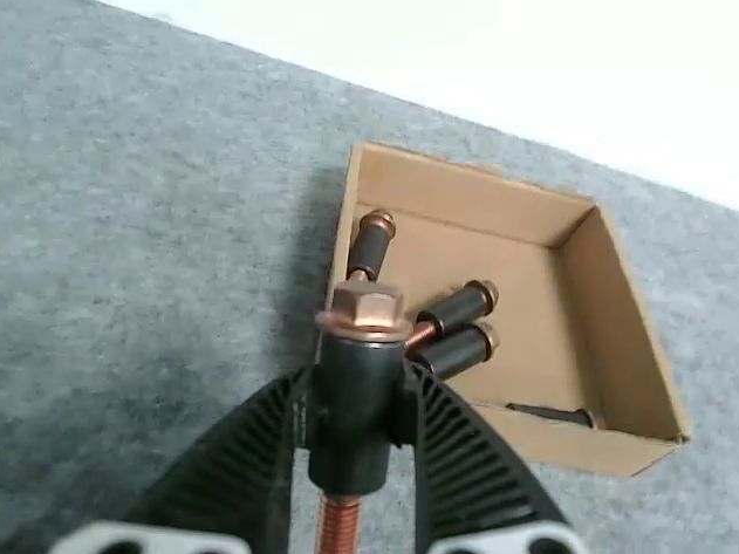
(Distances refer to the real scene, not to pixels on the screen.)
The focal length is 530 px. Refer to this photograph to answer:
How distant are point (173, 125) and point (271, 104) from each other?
7.3 cm

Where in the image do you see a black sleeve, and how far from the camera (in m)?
[349,444], 0.120 m

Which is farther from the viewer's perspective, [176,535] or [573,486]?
[573,486]

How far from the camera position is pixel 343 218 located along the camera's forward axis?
0.242 m

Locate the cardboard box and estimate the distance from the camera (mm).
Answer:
(606, 288), 280 mm

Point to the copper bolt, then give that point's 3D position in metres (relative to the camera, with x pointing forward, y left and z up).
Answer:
[368,308], at (0.119, 0.000, -0.007)

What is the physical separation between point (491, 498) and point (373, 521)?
122 mm

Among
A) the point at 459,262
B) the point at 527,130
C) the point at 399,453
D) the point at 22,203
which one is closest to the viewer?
the point at 399,453

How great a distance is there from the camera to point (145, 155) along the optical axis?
29.9 cm

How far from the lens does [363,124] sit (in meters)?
0.385

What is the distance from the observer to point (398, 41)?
15.72 inches

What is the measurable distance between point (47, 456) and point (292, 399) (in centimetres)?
11.8

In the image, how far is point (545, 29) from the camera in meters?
0.381

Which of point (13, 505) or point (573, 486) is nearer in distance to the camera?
point (13, 505)

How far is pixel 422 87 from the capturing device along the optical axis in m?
0.421

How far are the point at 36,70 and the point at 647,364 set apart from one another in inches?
14.87

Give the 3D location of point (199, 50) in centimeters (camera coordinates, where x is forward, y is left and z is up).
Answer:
(39.5, 12.5, 16.7)

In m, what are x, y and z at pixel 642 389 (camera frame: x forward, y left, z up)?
(0.235, -0.123, -0.051)

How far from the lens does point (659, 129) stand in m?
0.419

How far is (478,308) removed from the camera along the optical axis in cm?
26.2
